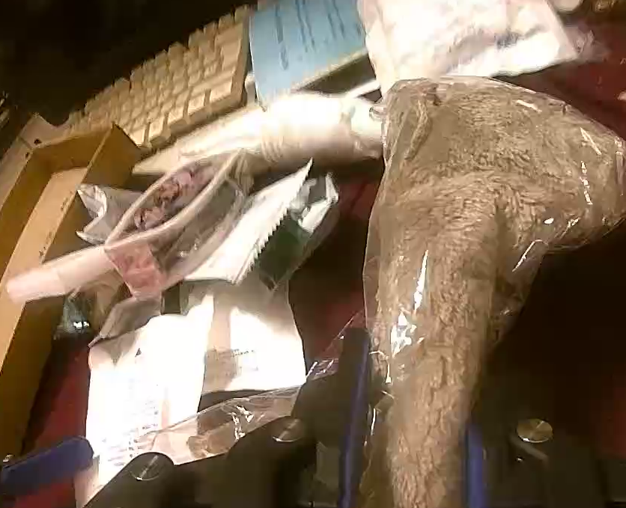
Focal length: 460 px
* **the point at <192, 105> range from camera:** 36.5 cm
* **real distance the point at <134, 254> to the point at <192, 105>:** 18.9 cm
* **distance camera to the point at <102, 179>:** 32.9 cm
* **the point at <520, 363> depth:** 14.7 cm
